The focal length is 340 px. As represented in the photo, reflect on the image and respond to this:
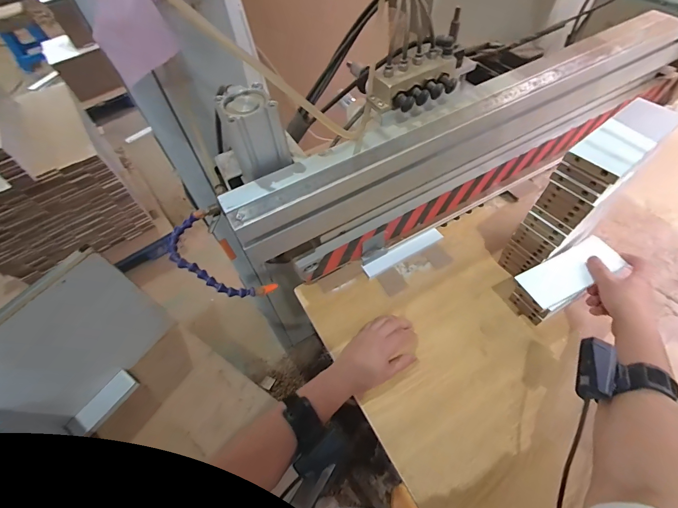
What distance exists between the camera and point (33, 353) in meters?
0.692

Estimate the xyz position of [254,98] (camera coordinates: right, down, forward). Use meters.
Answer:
(-0.101, -0.186, 0.408)

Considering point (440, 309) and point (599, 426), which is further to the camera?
point (440, 309)

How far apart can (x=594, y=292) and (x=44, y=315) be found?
0.989m

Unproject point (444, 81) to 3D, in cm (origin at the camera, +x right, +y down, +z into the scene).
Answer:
(14.5, -23.6, 46.5)

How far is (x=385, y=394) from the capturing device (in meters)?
0.512

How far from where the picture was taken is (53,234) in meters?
1.559

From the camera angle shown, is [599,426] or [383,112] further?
[383,112]

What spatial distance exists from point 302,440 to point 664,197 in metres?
0.799

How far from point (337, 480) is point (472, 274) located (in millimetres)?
1016

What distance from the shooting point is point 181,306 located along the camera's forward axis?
171.6 cm

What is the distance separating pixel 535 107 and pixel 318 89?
0.362 metres

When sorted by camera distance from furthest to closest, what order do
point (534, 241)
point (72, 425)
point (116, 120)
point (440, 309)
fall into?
point (116, 120)
point (72, 425)
point (440, 309)
point (534, 241)

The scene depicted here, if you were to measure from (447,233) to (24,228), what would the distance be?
175.5 cm

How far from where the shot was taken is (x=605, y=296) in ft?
1.594

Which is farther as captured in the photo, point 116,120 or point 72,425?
point 116,120

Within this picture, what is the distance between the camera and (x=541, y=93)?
533 mm

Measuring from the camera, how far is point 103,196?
1.571 meters

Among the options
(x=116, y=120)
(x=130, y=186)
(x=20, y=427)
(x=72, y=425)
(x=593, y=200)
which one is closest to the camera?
(x=593, y=200)

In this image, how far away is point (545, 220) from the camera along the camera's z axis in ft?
1.579

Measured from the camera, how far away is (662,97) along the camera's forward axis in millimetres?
773

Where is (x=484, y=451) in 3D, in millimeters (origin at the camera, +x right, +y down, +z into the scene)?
(194, 265, 456)

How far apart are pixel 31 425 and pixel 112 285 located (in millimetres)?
362
